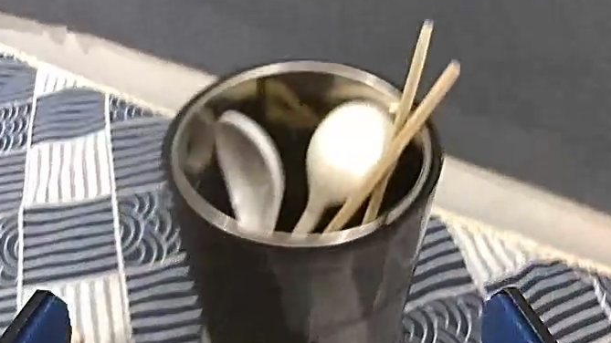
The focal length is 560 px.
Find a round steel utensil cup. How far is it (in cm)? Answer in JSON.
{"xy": [303, 313], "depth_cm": 20.2}
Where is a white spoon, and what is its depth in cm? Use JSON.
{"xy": [349, 144], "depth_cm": 24.2}
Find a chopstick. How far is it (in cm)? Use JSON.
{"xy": [419, 116], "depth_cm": 21.0}
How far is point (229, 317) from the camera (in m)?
0.224
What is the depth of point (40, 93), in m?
0.518
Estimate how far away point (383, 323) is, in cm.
23.1
